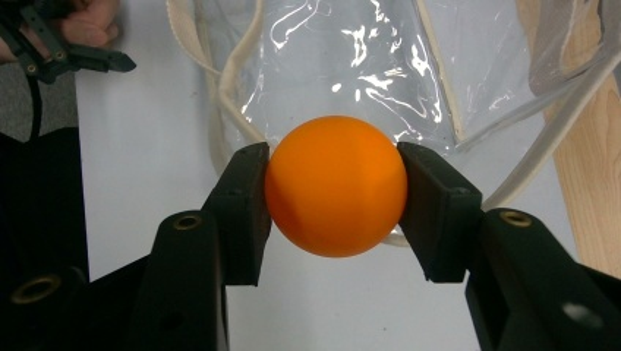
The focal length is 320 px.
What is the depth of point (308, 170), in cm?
8.9
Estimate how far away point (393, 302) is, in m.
0.319
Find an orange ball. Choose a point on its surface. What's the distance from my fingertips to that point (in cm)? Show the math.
Where the fingertips would meet: at (335, 193), depth: about 11.2 cm
Orange ball: at (334, 176), depth: about 8.8 cm
Ahead = object depth - fingertip depth = 8.8 - 11.2 = -2.4 cm
Right of the fingertips: about -0.2 cm
Down from the fingertips: about -0.6 cm
Distance = sqrt(ahead^2 + right^2 + down^2) = sqrt((-2.4)^2 + (-0.2)^2 + (-0.6)^2) = 2.5 cm
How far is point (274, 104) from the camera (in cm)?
34.5
